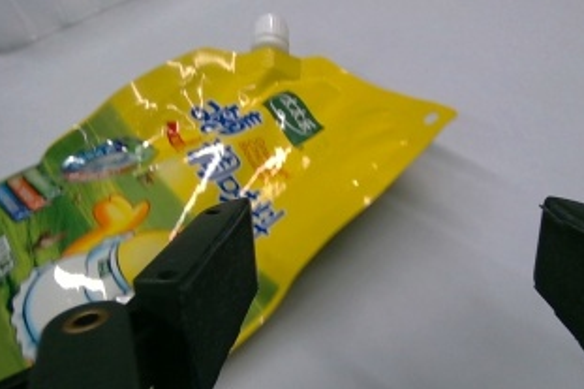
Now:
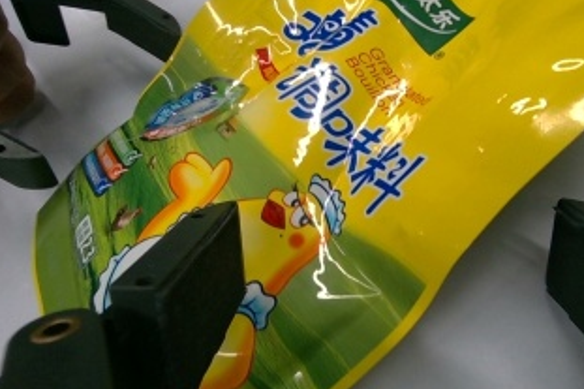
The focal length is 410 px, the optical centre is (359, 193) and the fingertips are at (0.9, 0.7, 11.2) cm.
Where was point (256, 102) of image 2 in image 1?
[170, 164]
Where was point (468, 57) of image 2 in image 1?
[318, 152]
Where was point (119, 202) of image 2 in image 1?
[41, 227]
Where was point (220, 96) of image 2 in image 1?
[131, 153]
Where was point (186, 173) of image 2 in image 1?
[110, 209]
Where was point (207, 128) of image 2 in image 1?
[128, 177]
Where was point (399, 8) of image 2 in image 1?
[277, 114]
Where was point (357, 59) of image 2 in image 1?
[246, 143]
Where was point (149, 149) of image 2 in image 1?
[73, 188]
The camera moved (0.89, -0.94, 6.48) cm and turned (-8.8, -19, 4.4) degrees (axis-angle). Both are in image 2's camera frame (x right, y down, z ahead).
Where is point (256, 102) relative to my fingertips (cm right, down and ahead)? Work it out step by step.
Match in image 1: (170, 164)
Lens distortion: small
Corrected for the turn = (170, 164) rotated by (8.8, 19, -4.4) degrees = (312, 113)
Disparity in x = 312 − 256 = 56 px
Pixels from centre = 312 − 359 = -47 px
Depth = (focal length × move right − pixels from centre × move ahead) / disparity = (410 × 0.89 − (-47) × 6.48) / 56 = (364.9 − (-304.56)) / 56 = 669.46 / 56 = 12.0 cm
Right of the camera = (x − centre x) × depth / focal length = (256 − 359) × 12.0 / 410 = -3.0 cm
Down from the camera = (y − centre y) × depth / focal length = (102 − 193) × 12.0 / 410 = -2.7 cm
From the fingertips = (right, down, depth) − fingertips = (-3.0, -2.7, 12.0) − (0.9, 0.7, 11.2) = (-3.9, -3.4, 0.8) cm
Between the fingers? no
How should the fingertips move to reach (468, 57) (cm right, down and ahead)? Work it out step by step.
Match in image 1: (318, 152)
Lens distortion: small
Corrected for the turn = (318, 152) rotated by (8.8, 19, -4.4) degrees = (451, 83)
Disparity in y = 83 − 57 = 26 px
Pixels from centre = 83 − 193 = -110 px
Depth = (focal length × move down − pixels from centre × move ahead) / disparity = (410 × (-0.94) − (-110) × 6.48) / 26 = (-385.4 − (-712.8)) / 26 = 327.4 / 26 = 12.6 cm
Right of the camera = (x − centre x) × depth / focal length = (468 − 359) × 12.6 / 410 = 3.3 cm
Down from the camera = (y − centre y) × depth / focal length = (57 − 193) × 12.6 / 410 = -4.2 cm
From the fingertips = (right, down, depth) − fingertips = (3.3, -4.2, 12.6) − (0.9, 0.7, 11.2) = (2.4, -4.9, 1.4) cm
Between the fingers? no
